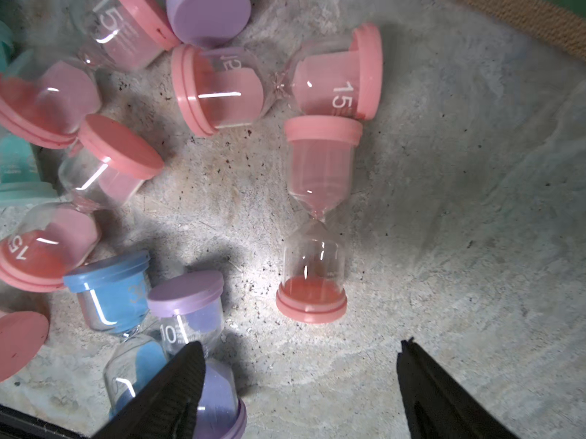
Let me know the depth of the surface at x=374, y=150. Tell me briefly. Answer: The surface at x=374, y=150 is at a depth of 16 cm.
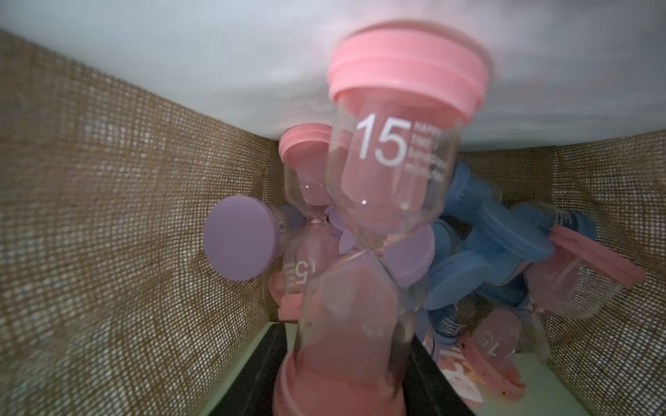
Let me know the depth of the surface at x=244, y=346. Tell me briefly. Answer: The surface at x=244, y=346 is at a depth of 16 cm.
